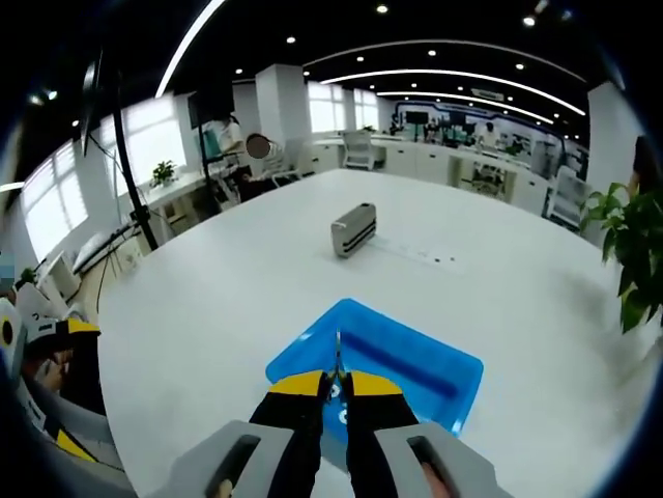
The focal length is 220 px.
more distant: the spot at pixel (x=156, y=185) or the open blue container near (x=426, y=364):
The spot at pixel (x=156, y=185)
which farther the spot at pixel (x=432, y=238) or the spot at pixel (x=402, y=411):
The spot at pixel (x=432, y=238)
range to the spot at pixel (x=321, y=198):
26.7 inches
the spot at pixel (x=471, y=298) depth:
11.3 inches
the spot at pixel (x=286, y=145)/the spot at pixel (x=381, y=118) farther from lens:
The spot at pixel (x=381, y=118)
